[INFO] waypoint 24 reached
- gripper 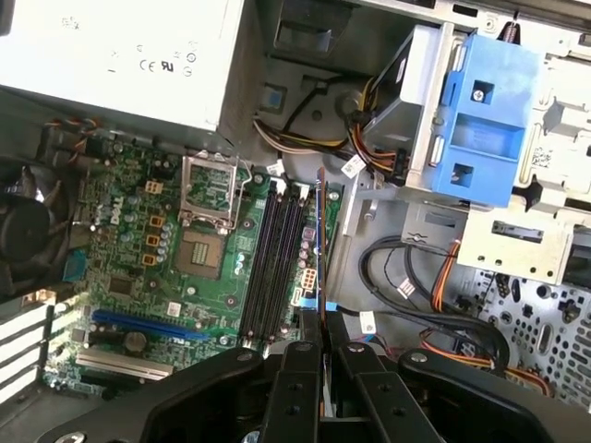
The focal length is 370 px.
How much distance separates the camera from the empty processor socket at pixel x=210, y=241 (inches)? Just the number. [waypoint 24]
13.3
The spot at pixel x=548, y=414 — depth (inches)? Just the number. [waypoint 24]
3.2
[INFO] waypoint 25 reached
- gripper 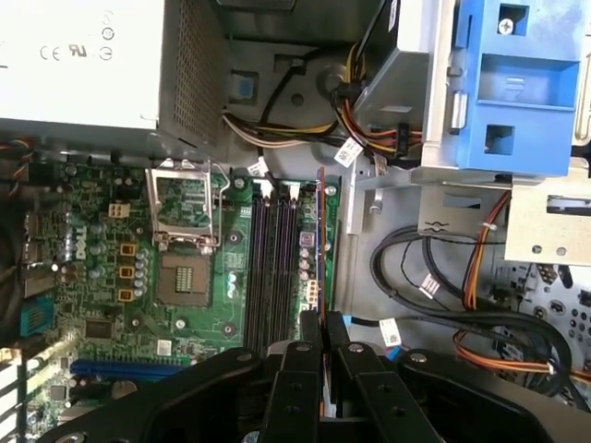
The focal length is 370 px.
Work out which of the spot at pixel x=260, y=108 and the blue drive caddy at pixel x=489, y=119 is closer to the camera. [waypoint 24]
blue drive caddy at pixel x=489, y=119
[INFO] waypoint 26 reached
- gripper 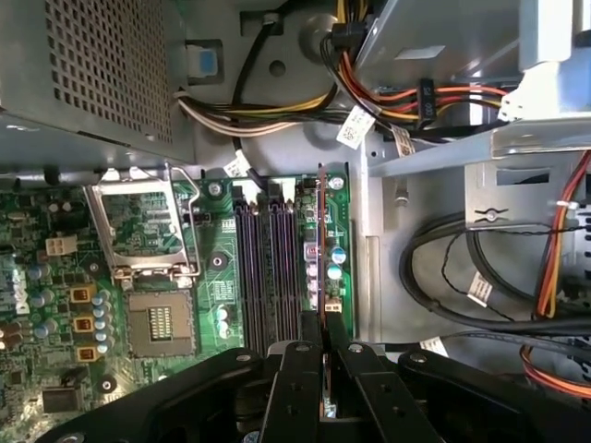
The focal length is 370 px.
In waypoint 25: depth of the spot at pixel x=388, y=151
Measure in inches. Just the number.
10.4
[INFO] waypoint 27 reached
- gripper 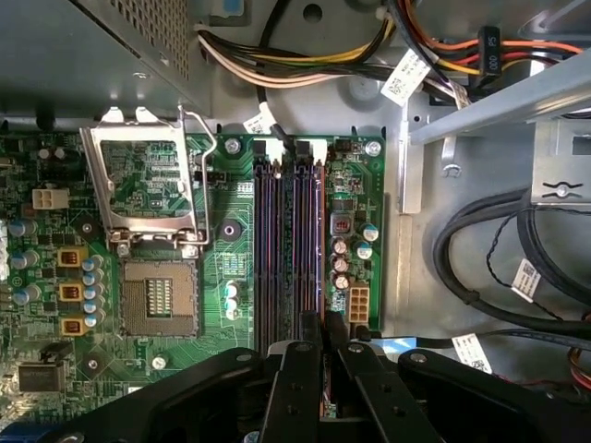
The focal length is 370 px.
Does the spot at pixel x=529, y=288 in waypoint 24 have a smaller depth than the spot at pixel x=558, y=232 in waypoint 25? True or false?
false
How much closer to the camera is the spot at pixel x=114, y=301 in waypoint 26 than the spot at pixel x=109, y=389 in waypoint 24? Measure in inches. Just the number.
4.9
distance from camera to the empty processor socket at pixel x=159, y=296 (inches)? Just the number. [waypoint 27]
7.6
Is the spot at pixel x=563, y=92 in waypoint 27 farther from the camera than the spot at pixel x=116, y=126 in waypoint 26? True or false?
false
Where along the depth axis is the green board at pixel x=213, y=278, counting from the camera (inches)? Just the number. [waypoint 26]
8.7
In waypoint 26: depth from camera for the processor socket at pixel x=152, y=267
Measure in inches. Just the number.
8.4
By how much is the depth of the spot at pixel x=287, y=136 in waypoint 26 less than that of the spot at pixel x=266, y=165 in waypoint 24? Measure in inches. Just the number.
4.8
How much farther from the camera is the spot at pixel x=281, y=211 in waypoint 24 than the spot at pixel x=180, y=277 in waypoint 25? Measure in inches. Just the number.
1.7
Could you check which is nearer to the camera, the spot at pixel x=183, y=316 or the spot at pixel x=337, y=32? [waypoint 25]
spot at pixel x=337, y=32
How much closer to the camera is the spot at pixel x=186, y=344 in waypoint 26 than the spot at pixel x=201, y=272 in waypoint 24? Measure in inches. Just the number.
4.6
